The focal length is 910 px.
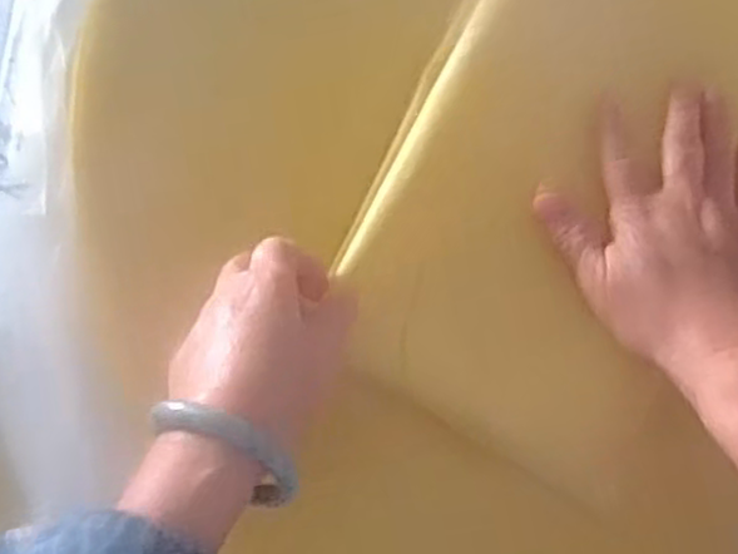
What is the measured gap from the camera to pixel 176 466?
1.154 feet

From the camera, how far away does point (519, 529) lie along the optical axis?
461 millimetres

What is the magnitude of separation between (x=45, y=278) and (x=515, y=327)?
23.7 centimetres

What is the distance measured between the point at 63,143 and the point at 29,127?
0.069 feet

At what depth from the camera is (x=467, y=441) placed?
0.457 meters

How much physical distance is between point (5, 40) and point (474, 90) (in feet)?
0.855

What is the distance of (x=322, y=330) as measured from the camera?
444 millimetres

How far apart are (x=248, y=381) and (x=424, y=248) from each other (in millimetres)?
123

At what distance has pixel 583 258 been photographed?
0.451 m

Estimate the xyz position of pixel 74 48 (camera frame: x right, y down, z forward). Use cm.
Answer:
(-16.6, -12.9, 50.0)

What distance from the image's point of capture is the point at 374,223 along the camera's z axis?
45.6 cm

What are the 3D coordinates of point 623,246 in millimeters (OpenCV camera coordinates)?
(120, -15, 441)

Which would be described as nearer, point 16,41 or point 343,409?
point 343,409

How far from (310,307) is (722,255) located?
0.195 metres

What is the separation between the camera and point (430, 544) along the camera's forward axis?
458 mm

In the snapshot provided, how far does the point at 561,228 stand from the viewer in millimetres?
459

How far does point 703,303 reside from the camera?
419 mm

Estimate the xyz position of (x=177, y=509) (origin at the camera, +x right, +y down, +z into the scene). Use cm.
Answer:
(-7.1, 8.6, 33.9)

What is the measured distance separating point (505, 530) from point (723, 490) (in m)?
0.102

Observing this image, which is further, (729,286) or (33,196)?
(33,196)

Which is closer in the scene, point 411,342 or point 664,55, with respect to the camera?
point 411,342
